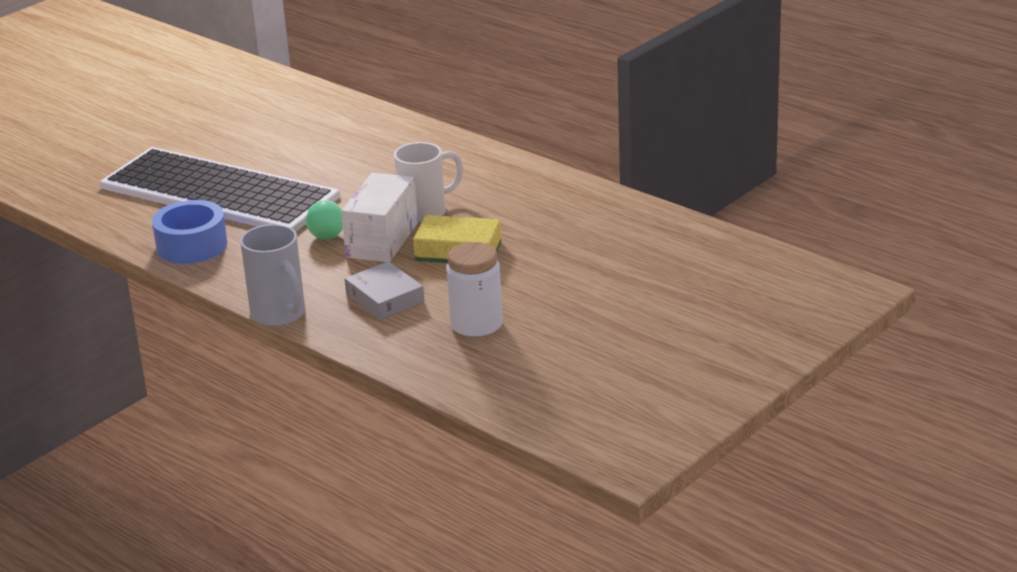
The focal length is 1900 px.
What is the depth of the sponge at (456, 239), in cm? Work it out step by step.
Real size ≈ 12.2 cm
Endpoints: (414, 237), (500, 243)
Size in pixels = √((500 − 414)² + (243 − 237)²) = 86 px
Depth = focal length × real size ÷ size in pixels = 1900 × 12.2 ÷ 86 = 269.5 cm
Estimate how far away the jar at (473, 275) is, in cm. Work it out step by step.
Real size ≈ 12.5 cm
Endpoints: (471, 241), (477, 337)
Size in pixels = √((477 − 471)² + (337 − 241)²) = 96 px
Depth = focal length × real size ÷ size in pixels = 1900 × 12.5 ÷ 96 = 247.4 cm
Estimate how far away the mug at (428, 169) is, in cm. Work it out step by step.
Real size ≈ 9.7 cm
Endpoints: (416, 142), (444, 201)
Size in pixels = √((444 − 416)² + (201 − 142)²) = 65 px
Depth = focal length × real size ÷ size in pixels = 1900 × 9.7 ÷ 65 = 283.5 cm
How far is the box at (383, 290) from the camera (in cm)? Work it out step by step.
Real size ≈ 8.3 cm
Endpoints: (356, 301), (412, 279)
Size in pixels = √((412 − 356)² + (301 − 279)²) = 60 px
Depth = focal length × real size ÷ size in pixels = 1900 × 8.3 ÷ 60 = 262.8 cm
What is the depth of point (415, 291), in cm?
257.3
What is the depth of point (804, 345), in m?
2.454
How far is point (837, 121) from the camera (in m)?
5.126
